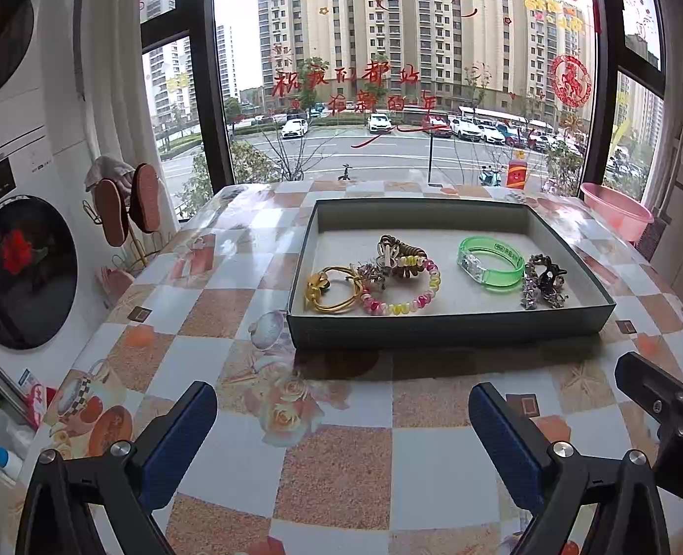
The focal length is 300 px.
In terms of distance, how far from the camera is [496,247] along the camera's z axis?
31.2cm

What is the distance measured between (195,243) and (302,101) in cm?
94.1

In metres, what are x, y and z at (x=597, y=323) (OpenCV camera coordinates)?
(0.231, 0.037, 0.200)

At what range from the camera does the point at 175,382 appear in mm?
200

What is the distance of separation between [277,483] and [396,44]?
1.286 m

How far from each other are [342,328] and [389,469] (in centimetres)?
9.9

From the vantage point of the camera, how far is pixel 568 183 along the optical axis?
113.0cm

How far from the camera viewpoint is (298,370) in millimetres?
211

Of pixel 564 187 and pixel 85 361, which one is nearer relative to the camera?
pixel 85 361

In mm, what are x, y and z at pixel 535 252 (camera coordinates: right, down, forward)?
(240, -34, 321)

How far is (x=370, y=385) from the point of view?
19.7 cm

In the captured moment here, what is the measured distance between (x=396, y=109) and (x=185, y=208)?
3.693ft

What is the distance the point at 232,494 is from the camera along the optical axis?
13.4 cm

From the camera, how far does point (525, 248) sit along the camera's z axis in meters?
0.328

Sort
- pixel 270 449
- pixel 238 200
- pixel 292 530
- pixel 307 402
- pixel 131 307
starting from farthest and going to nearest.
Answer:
pixel 238 200 > pixel 131 307 > pixel 307 402 > pixel 270 449 > pixel 292 530

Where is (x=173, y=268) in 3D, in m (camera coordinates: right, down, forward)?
(-0.204, -0.014, 0.330)

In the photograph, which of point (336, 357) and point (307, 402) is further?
point (336, 357)

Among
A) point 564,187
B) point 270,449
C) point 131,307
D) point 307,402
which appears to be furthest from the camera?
point 564,187

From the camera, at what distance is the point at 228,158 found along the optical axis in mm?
1175

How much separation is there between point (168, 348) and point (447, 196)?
1.470 ft

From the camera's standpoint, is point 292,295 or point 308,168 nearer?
point 292,295

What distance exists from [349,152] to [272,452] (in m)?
1.205

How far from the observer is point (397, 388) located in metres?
0.194
